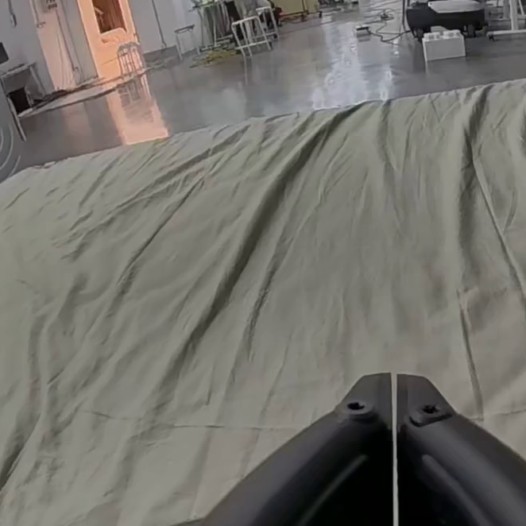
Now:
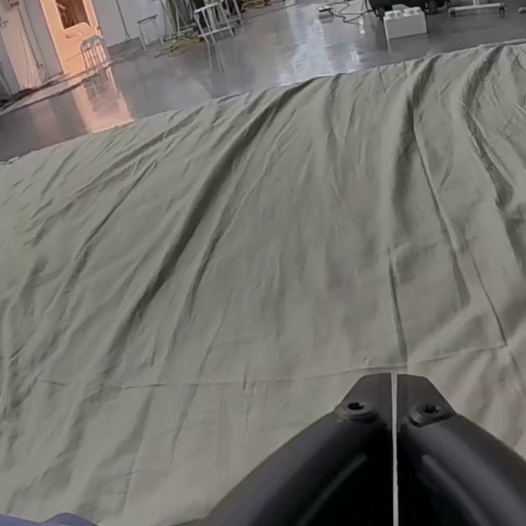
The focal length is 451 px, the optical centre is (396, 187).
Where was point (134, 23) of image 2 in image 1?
[171, 32]
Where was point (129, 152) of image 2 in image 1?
[172, 168]
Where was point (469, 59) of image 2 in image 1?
[522, 91]
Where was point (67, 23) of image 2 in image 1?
[104, 28]
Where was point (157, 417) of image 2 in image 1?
[216, 461]
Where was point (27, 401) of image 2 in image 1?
[68, 431]
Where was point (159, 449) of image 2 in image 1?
[220, 495]
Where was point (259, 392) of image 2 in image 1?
hidden
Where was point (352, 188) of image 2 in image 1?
[414, 224]
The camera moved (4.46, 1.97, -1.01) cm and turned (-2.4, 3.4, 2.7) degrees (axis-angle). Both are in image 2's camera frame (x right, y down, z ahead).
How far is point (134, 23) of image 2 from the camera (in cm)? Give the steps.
In image 1: (171, 32)
Lens distortion: too large to triangulate
Depth by eye ≈ 587.6 cm
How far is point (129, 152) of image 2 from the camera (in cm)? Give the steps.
In image 1: (172, 168)
Lens distortion: too large to triangulate
Depth by eye ≈ 80.0 cm
